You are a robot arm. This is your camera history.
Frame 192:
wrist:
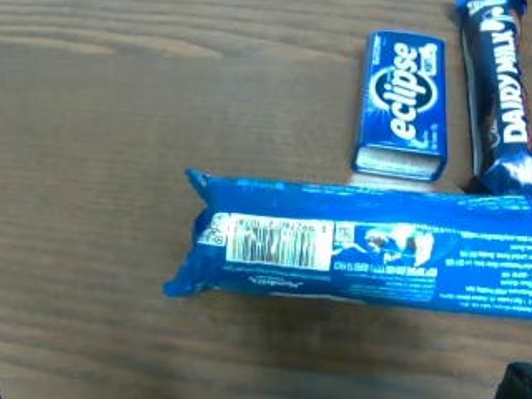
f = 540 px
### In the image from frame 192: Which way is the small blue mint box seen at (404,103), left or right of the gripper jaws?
right

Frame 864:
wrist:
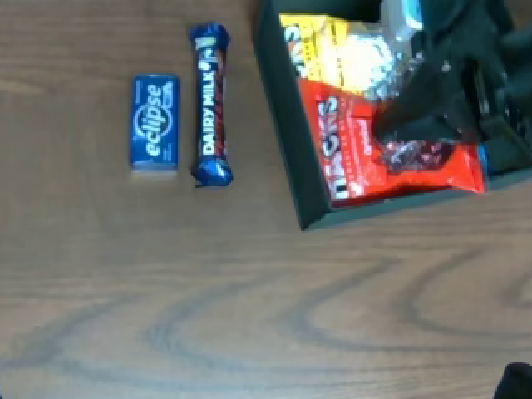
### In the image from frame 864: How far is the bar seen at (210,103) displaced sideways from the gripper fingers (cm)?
2.6 left

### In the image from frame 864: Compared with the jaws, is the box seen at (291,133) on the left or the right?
right

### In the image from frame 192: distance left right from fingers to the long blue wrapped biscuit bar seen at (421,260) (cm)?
6.2 right

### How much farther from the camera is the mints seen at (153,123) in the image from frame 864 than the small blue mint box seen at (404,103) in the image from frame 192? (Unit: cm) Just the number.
20.1

